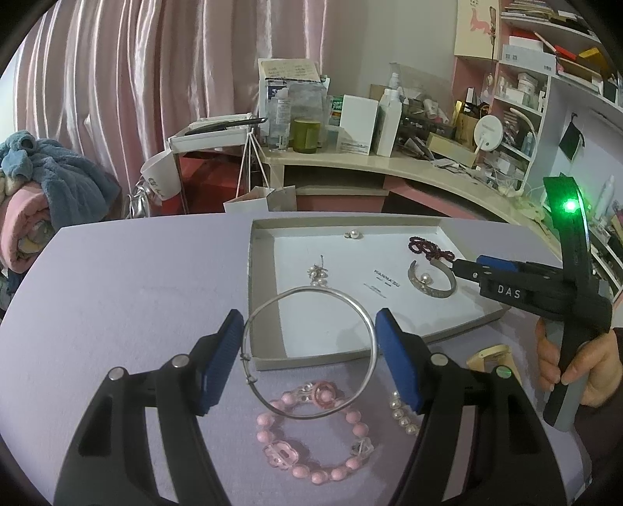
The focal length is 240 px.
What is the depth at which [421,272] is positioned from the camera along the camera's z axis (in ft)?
0.949

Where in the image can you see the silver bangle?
(310, 352)

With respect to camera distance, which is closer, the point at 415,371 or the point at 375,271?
the point at 415,371

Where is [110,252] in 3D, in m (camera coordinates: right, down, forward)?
(-0.302, -0.002, 0.267)

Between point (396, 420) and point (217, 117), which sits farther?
point (217, 117)

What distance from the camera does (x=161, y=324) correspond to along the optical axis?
7.90 inches

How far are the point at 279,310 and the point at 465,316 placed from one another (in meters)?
0.217

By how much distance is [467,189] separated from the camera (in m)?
0.630

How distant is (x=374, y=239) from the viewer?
1.095 feet

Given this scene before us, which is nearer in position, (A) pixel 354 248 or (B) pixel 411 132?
(A) pixel 354 248

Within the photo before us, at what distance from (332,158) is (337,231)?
15.95 inches

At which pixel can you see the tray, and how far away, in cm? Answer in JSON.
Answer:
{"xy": [263, 360], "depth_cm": 16.3}

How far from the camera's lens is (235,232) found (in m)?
0.326

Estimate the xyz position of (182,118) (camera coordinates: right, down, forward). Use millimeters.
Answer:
(-514, -546, 747)

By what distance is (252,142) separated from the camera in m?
0.527

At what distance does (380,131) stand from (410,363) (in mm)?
783

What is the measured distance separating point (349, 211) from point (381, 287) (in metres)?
0.534

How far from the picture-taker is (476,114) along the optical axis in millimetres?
770

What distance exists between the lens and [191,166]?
0.626 m
